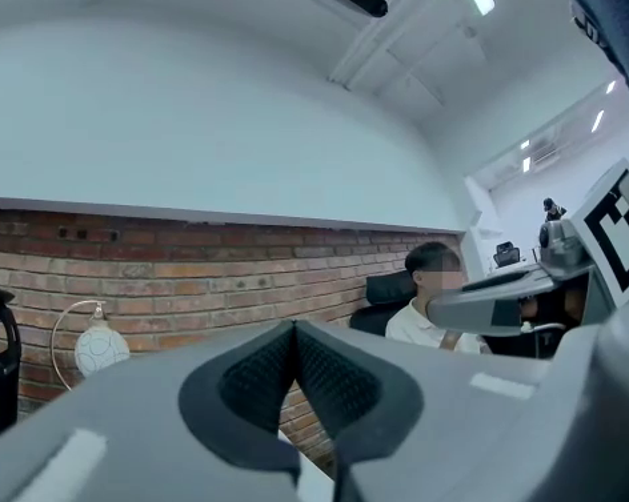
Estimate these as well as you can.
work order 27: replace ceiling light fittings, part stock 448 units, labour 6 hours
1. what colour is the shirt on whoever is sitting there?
the shirt is white.
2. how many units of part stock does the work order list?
it lists 448 units of part stock.
3. nearer the camera? the spot at pixel (476, 172) or the spot at pixel (111, 265)
Return JSON.
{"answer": "spot at pixel (111, 265)"}
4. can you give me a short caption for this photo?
a gripper's-eye view of a room with a brick wall, a round white lamp-like object and a seated person.
5. What is the depth value of the spot at pixel (215, 205)? [millimetres] Return JSON.
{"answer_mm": 598}
6. What's the camera's distance to the spot at pixel (173, 179)? [millimetres] Return JSON.
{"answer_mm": 532}
7. Is the distance from the camera to the spot at pixel (297, 124) smaller than the distance from the camera to the brick wall @ (139, 273)? Return JSON.
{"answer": false}
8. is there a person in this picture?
yes, someone is sitting over toward the right.
